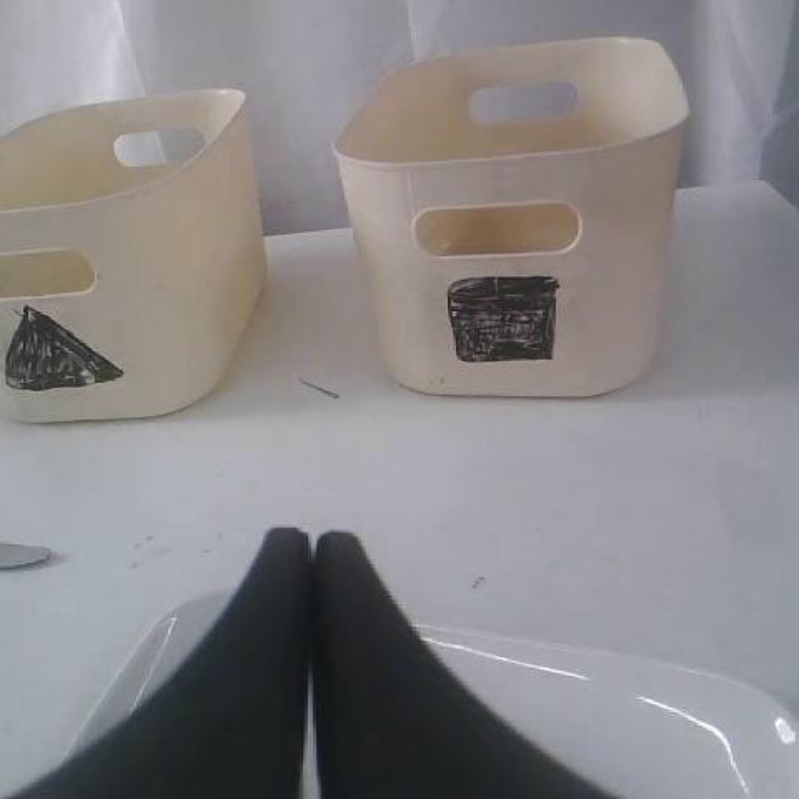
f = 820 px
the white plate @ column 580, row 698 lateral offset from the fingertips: right by 11 cm
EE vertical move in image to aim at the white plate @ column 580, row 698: down
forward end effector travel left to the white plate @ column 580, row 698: 16 cm
